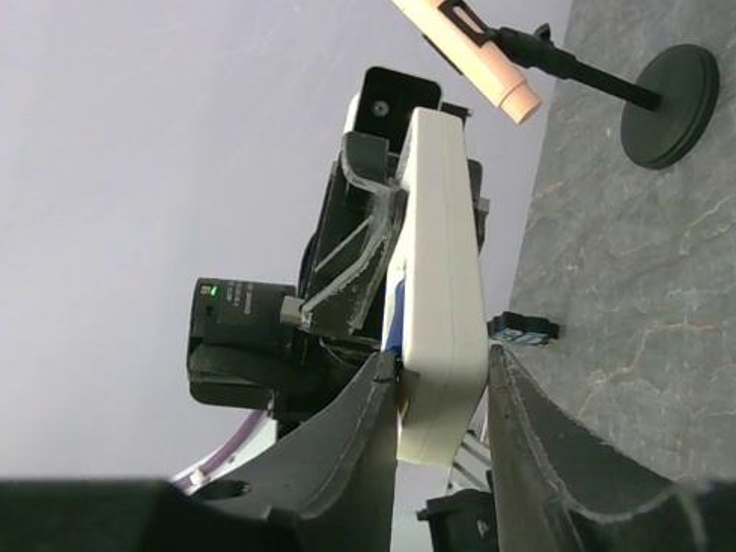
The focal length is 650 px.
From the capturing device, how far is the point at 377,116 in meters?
0.336

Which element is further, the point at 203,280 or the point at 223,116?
the point at 223,116

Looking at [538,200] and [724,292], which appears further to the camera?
[538,200]

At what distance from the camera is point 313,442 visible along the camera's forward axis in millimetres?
92

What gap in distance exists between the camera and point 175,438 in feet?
2.508

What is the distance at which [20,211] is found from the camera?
729 millimetres

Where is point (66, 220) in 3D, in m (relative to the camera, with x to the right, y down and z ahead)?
(-0.317, -0.059, 0.738)

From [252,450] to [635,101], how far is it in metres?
0.435

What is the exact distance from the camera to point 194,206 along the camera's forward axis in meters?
0.765

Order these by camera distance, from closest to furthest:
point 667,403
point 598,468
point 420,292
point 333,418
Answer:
point 598,468
point 333,418
point 420,292
point 667,403

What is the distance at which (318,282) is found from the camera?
0.269 metres

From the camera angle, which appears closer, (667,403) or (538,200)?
(667,403)

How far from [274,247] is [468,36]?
380mm

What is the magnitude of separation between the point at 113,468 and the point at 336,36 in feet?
1.828

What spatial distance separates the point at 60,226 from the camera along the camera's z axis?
737 mm

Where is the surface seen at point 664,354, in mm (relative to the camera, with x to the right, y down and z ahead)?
(246, 65, 511)

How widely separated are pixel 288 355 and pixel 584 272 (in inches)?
16.03

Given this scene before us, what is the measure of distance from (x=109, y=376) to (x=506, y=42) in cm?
54.6

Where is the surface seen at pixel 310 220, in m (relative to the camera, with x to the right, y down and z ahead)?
(-0.065, -0.066, 0.791)

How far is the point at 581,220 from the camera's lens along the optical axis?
2.233ft

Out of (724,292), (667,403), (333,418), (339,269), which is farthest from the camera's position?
(667,403)

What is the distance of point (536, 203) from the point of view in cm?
79.2

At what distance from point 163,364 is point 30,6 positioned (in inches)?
15.75
